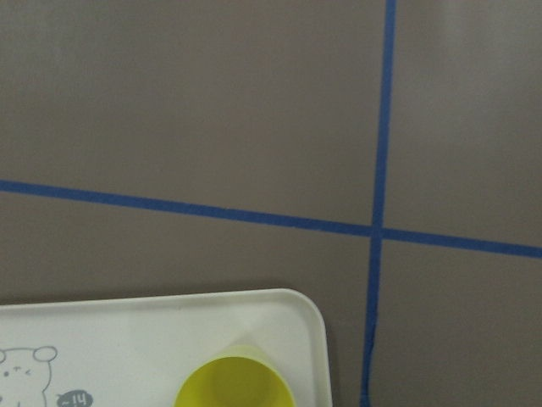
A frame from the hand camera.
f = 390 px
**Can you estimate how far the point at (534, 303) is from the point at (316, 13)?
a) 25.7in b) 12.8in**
b

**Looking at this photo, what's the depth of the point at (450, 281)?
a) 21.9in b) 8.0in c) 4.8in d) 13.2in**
d

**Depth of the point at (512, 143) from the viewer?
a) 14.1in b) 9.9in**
a

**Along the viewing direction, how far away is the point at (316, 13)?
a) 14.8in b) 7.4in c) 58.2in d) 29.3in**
a

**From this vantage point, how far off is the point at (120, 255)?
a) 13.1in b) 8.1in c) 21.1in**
a

